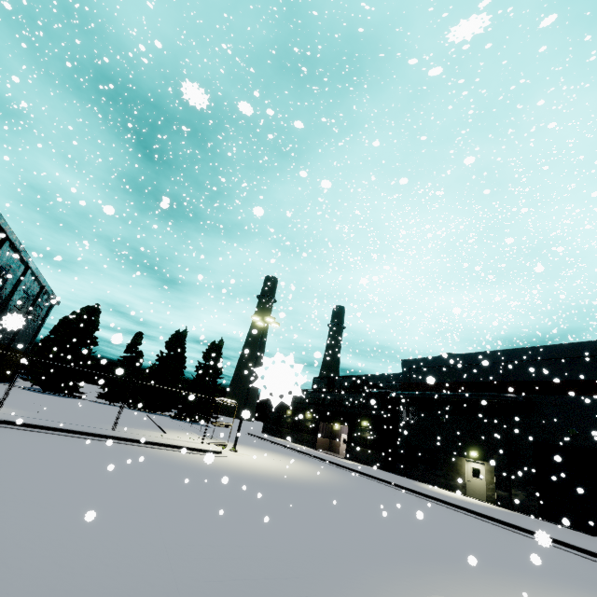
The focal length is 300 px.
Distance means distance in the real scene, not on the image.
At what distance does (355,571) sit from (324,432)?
3619 centimetres

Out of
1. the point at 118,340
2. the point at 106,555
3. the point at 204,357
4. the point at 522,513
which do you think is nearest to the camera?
the point at 118,340

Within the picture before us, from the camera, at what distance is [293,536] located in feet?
25.3

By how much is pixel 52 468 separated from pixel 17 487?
2259mm

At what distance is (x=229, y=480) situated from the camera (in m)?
12.5

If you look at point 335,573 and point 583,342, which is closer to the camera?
point 335,573

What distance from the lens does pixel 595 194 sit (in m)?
5.51

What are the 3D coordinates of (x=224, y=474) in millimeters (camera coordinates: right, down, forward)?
(-3356, 7957, 13508)

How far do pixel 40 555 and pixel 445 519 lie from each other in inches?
607

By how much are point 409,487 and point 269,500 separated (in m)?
13.4

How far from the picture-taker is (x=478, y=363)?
25.1m

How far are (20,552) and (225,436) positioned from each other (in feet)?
102

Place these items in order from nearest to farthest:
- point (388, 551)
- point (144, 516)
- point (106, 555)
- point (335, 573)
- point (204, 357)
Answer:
point (106, 555), point (335, 573), point (144, 516), point (388, 551), point (204, 357)

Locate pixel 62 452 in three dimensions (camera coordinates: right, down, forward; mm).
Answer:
(-8969, 5879, 11367)

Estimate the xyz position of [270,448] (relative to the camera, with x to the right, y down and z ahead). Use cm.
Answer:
(-288, 1515, 3020)

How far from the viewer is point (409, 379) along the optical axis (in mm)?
30828

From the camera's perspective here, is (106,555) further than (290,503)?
No

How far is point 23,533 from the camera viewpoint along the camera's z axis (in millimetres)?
5258

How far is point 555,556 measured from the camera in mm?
11211

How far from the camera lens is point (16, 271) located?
3944 centimetres

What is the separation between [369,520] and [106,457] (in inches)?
415

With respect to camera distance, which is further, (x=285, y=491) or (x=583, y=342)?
(x=583, y=342)

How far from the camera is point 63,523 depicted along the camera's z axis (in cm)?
589
